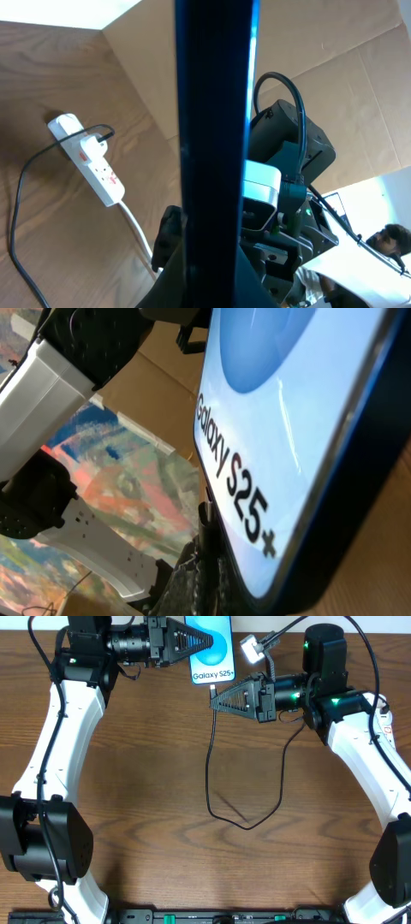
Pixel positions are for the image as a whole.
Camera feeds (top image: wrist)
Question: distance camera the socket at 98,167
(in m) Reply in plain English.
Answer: 0.569 meters or so.

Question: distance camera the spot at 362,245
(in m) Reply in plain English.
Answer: 0.326 meters or so.

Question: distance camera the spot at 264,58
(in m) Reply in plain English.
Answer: 0.793 meters or so.

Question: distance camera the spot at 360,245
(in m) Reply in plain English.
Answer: 0.321 meters or so.

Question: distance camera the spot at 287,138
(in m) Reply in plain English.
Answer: 0.222 meters or so.

